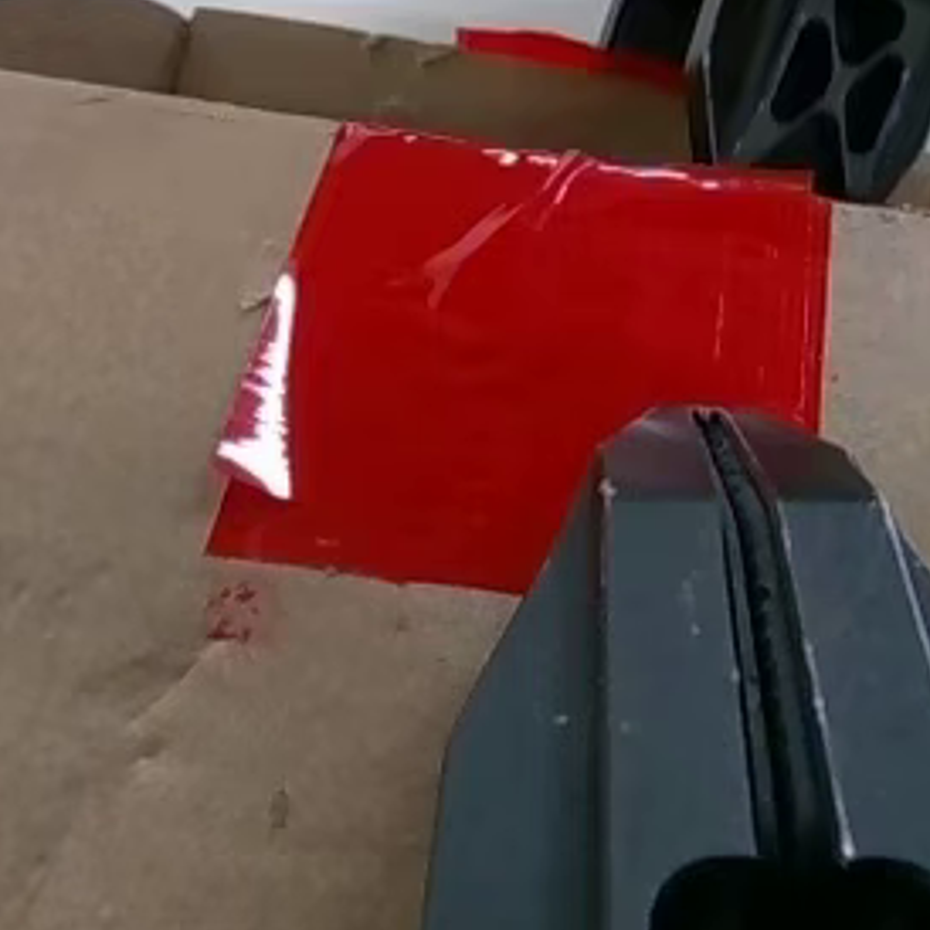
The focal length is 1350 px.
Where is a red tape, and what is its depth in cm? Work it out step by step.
Pixel: (483, 307)
Opposite edges: (258, 339), (818, 405)
Span in pixels = sqrt((818 - 258)**2 + (405 - 339)**2) = 564 px
Real span ~ 4.3 cm
Distance = focal length * real span / span in pixels = 1350 * 4.3 / 564 = 10.3 cm
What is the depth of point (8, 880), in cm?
7.7
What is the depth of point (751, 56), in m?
0.13
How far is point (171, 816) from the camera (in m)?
0.08
